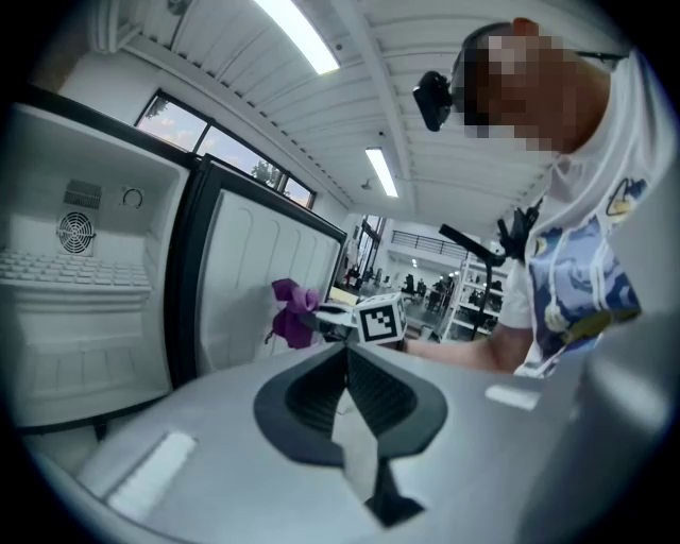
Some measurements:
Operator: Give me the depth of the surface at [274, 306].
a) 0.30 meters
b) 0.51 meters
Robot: a) 0.30 meters
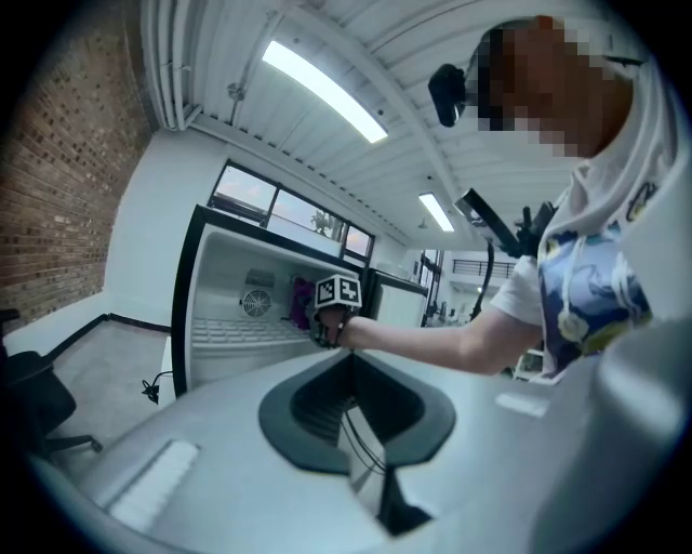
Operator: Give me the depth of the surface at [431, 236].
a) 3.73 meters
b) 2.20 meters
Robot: a) 3.73 meters
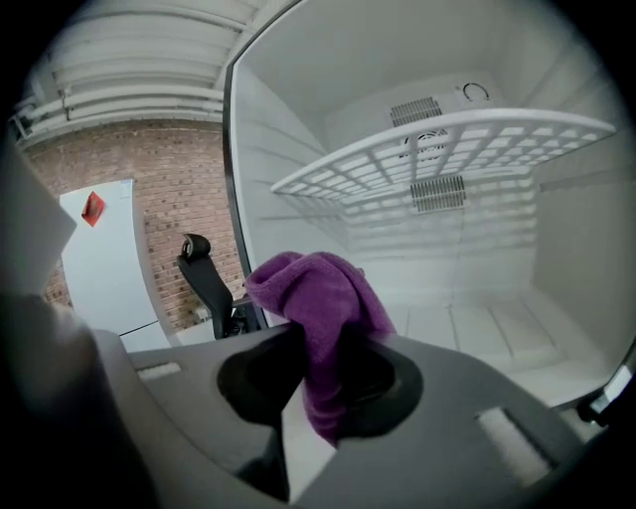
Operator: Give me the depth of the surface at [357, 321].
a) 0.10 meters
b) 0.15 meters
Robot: a) 0.10 meters
